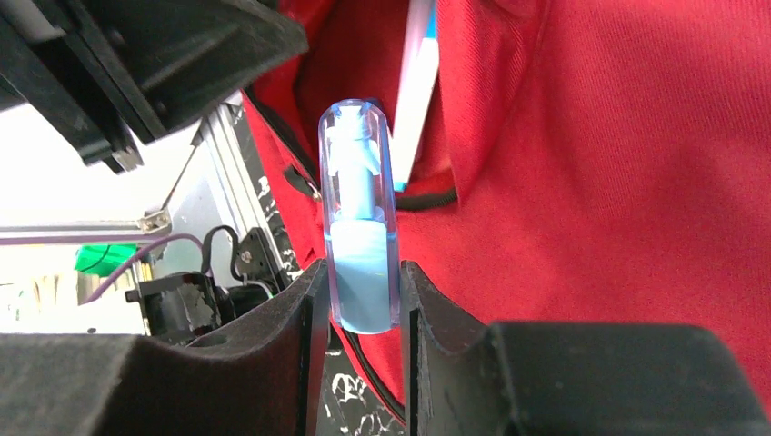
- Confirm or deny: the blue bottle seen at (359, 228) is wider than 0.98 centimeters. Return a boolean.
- True
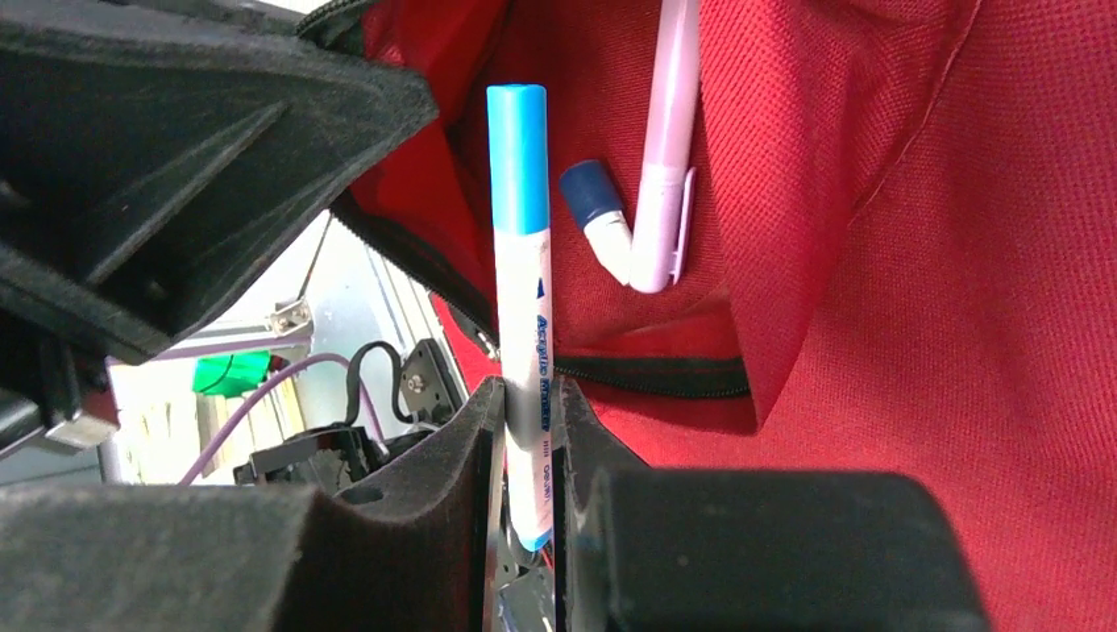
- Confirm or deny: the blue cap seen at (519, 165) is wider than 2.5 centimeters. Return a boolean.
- False
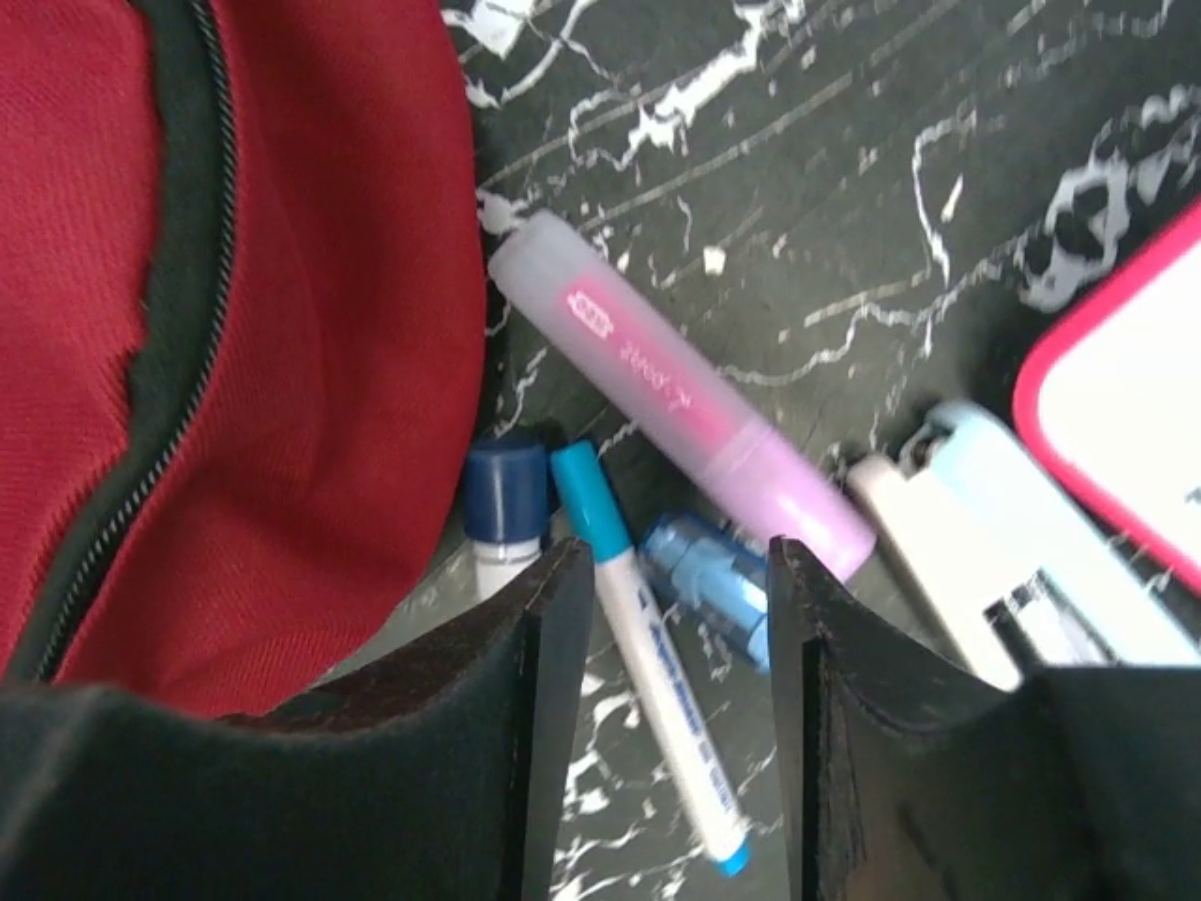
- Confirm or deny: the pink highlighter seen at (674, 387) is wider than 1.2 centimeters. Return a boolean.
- True
